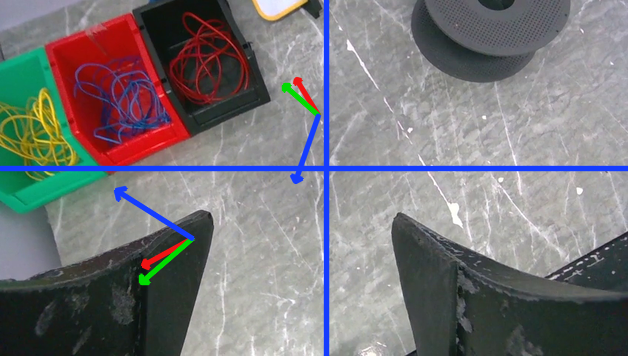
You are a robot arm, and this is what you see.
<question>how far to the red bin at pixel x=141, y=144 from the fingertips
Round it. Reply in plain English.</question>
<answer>The red bin at pixel x=141, y=144 is 0.36m away.</answer>
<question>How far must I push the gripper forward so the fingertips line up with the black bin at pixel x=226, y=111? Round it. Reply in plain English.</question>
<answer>0.27m along the approach axis.</answer>
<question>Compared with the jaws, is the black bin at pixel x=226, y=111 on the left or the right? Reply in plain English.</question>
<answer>I'm going with left.</answer>
